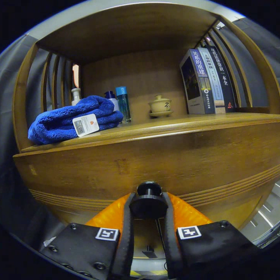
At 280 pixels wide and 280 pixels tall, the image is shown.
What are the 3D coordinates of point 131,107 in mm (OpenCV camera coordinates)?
(-38, -156, 517)

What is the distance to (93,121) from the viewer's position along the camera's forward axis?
221 millimetres

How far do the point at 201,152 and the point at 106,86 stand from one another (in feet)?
1.71

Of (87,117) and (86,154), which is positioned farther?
(87,117)

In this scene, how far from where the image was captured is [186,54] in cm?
30.5

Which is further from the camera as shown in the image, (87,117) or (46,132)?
(87,117)

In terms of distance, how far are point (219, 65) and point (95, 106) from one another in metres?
0.37

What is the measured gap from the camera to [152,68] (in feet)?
1.53

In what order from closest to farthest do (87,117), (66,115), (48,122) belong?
(48,122), (66,115), (87,117)

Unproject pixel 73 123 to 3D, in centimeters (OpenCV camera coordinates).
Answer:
(-11.1, -3.2, 18.8)

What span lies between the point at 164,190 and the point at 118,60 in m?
0.60

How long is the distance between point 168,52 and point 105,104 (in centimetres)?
46.1

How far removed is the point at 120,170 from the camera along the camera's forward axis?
0.467 ft

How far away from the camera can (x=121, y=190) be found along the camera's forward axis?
5.82 inches

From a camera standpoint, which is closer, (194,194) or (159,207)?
(159,207)

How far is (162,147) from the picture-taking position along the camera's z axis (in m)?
0.13

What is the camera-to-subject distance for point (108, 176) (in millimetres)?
146

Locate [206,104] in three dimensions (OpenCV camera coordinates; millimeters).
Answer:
(184, -116, 307)

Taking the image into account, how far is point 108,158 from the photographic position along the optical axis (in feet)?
0.46

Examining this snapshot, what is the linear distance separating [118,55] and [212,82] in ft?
1.45

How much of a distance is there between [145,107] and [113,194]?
435 millimetres

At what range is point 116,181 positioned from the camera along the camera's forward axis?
146mm

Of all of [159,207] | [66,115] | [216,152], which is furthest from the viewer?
[66,115]
